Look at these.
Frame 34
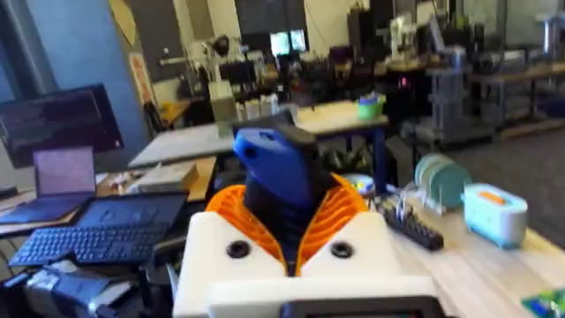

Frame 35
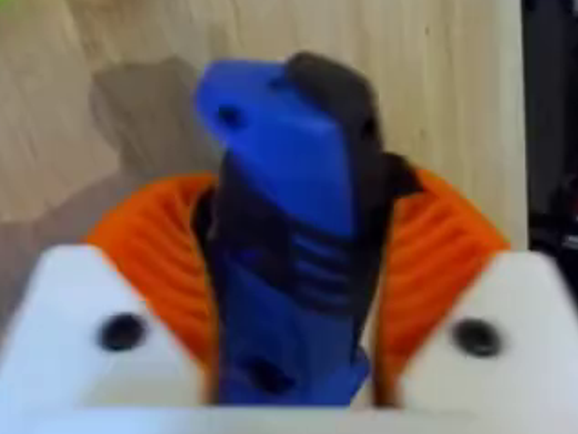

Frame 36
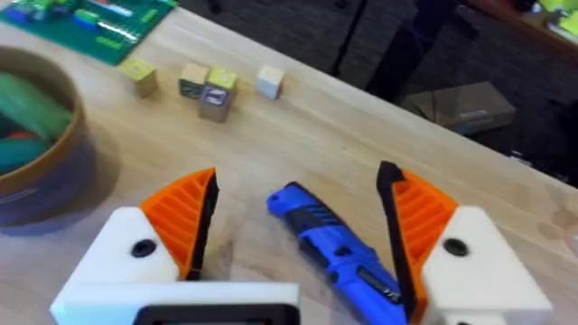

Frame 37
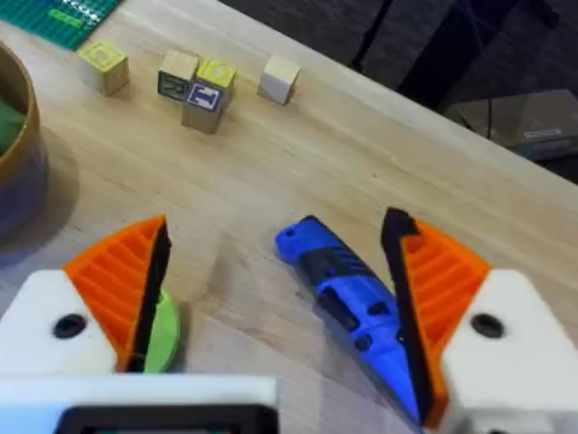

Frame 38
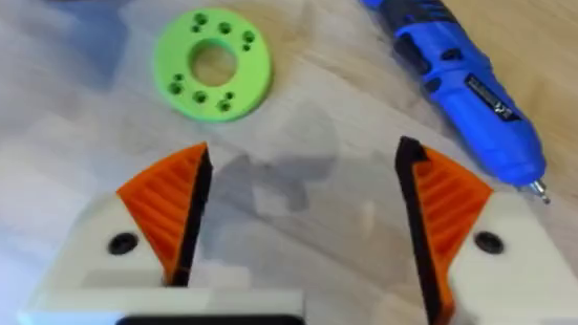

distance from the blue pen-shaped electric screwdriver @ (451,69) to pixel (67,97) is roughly 0.31 m
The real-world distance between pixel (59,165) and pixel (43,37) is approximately 0.11 m.
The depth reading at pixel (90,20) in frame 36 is 0.46 m.
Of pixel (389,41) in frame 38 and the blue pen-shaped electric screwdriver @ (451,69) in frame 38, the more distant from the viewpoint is pixel (389,41) in frame 38.
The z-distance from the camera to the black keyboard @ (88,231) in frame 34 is 0.98 m.
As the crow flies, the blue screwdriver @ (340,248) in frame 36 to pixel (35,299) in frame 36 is 0.26 m.
